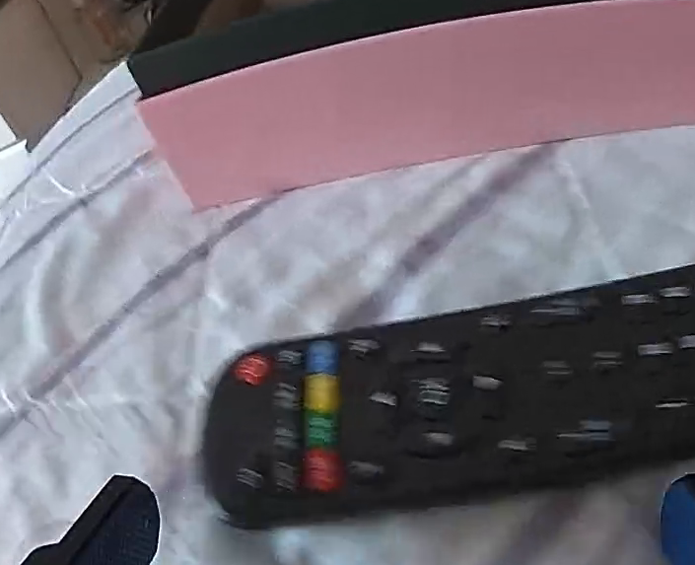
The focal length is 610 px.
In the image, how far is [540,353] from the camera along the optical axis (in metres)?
0.119

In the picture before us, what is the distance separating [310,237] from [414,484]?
0.086m

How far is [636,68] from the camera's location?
15.5 centimetres

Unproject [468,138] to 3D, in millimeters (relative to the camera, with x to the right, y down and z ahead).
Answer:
(36, -44, 177)

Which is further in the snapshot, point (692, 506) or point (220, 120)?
point (220, 120)

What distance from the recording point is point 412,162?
0.185 metres

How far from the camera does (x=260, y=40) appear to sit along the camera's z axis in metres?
0.158

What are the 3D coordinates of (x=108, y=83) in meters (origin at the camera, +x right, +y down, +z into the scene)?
(-0.127, -0.105, 0.293)

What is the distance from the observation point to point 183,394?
0.150 m

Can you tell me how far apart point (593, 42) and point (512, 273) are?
0.232 ft

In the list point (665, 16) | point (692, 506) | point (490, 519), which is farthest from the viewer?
point (665, 16)

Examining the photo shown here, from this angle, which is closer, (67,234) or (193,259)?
(193,259)

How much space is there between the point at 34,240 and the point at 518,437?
19.4 centimetres

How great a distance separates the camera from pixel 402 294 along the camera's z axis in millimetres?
152

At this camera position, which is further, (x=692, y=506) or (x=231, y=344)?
(x=231, y=344)

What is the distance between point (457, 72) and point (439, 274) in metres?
0.058

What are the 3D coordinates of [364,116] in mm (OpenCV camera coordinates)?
(4, -48, 173)

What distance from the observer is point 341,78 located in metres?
0.164

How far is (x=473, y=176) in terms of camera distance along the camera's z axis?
0.174 m

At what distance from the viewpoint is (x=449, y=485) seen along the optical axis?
0.109m

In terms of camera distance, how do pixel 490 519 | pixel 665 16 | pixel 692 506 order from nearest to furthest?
pixel 692 506
pixel 490 519
pixel 665 16

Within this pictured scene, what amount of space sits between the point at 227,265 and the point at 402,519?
0.305ft

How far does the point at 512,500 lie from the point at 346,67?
4.68 inches
